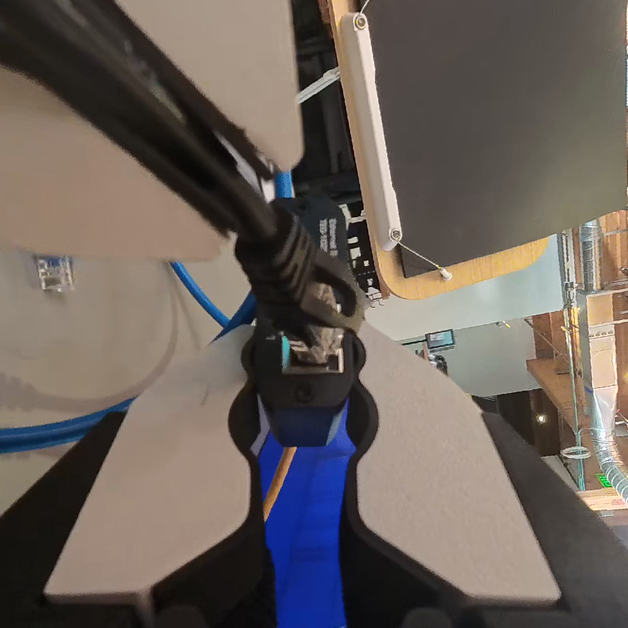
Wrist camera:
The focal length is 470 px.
**Question:** I wonder if pixel <195, 415> is further away from the camera than pixel <331, 471>.
**Answer:** No.

**Question:** Tell me the distance from the camera to pixel <28, 332>.
**Answer:** Estimated at 171mm.

**Question:** Give the depth of pixel <261, 540> relative to the camera.
**Answer:** Close to 74mm.

**Question:** Along the viewing direction, how far away is pixel <29, 130>?
**Answer:** 44mm, roughly.

**Question:** What's the camera's distance to pixel <345, 114>?
**Answer:** That's 1792mm.

**Question:** From where this photo was taken, how far away is pixel <615, 550>?
**Answer:** It's about 65mm away.

